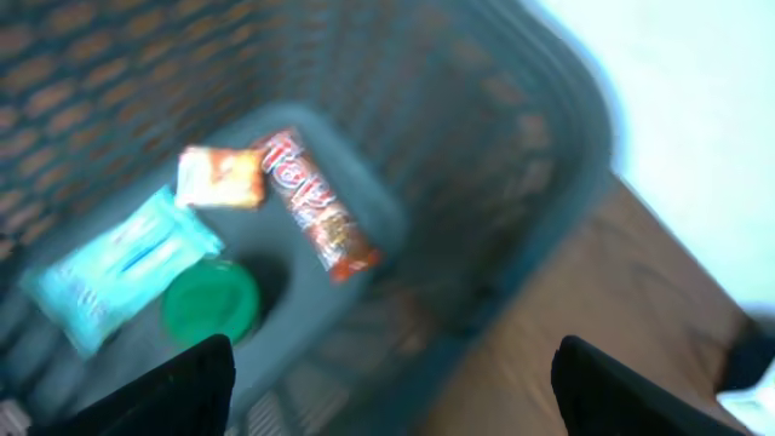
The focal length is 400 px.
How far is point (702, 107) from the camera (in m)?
0.461
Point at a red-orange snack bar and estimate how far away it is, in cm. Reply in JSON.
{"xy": [317, 202], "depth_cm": 40.7}
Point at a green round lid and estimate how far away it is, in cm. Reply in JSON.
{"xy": [213, 302], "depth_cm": 29.1}
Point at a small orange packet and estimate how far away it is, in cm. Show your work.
Pixel: (218, 178)
Opposite edges: (177, 175), (263, 178)
Apparent size = √((263 - 177)² + (178 - 175)²) = 86 px
Actual size ≈ 7.8 cm
Depth = focal length × actual size / apparent size = 400 × 7.8 / 86 = 36.3 cm
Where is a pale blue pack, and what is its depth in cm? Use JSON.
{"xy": [119, 269], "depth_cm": 33.1}
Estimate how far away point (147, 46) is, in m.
0.275
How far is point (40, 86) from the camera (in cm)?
24.3
